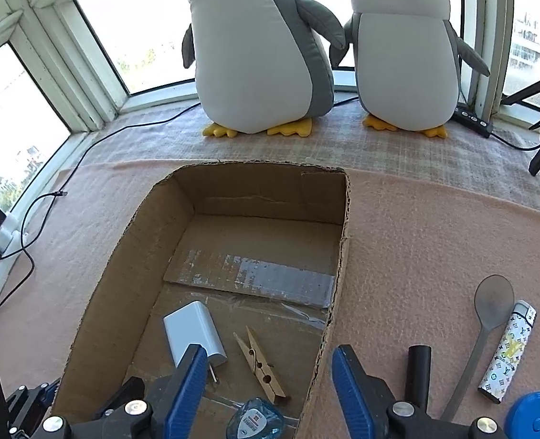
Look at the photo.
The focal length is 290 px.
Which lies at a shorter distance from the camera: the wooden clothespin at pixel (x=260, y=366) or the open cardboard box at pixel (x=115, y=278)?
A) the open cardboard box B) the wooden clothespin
B)
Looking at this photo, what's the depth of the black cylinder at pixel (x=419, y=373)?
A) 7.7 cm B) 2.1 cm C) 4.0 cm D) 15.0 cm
D)
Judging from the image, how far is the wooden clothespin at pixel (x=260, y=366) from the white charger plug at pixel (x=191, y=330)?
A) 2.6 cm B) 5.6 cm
B)
